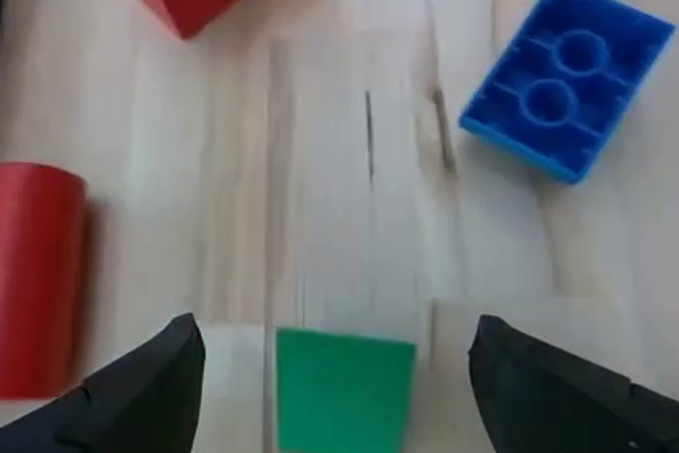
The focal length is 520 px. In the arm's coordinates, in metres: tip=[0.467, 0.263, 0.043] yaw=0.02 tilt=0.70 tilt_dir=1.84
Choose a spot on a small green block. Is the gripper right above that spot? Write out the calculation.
Small green block: pixel (345, 394)
Spot straight below the gripper: (335, 347)
Offset right in the image ≈ 0.001 m
Offset up in the image ≈ -0.010 m
Image right, in the arm's axes = (cos(yaw), sin(yaw)) = (cos(0.02), sin(0.02)) = (1.000, 0.020)
Image up, in the arm's axes = (-sin(yaw), cos(yaw)) = (-0.020, 1.000)
Move = offset right × image right + offset up × image up = 0.001 × (1.000, 0.020) + (-0.010) × (-0.020, 1.000) = (0.001, -0.010) m
Target = tip + move = (0.467, 0.263) + (0.001, -0.010) = (0.468, 0.253) m
Length of the move = √(0.001² + (-0.010)²) = 0.010 m
Lined up (within 0.02 m)? 0.010 < 0.02, so yes
